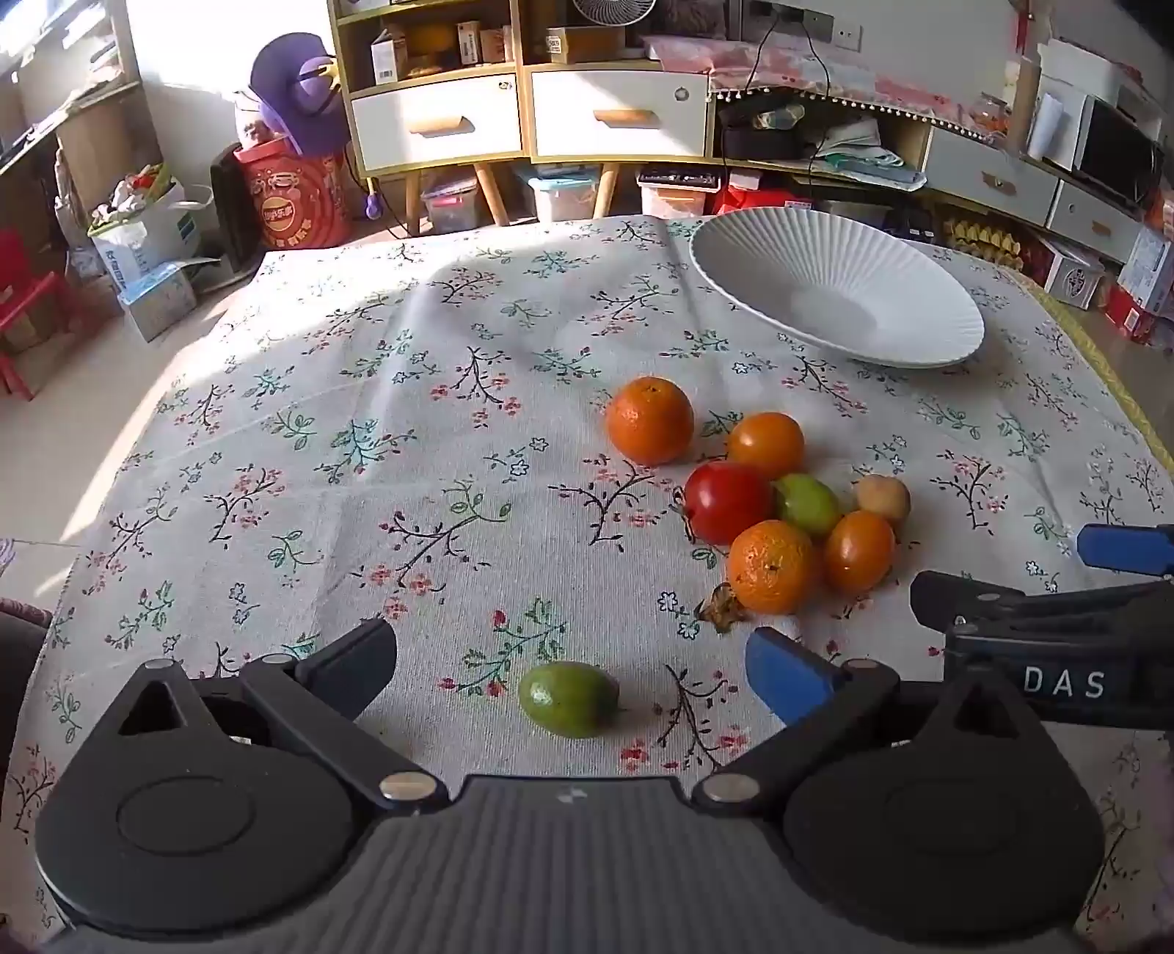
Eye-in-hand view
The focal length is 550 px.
How far should the jaws open to grab the green fruit at [572, 700], in centimeters?
roughly 3.4 cm

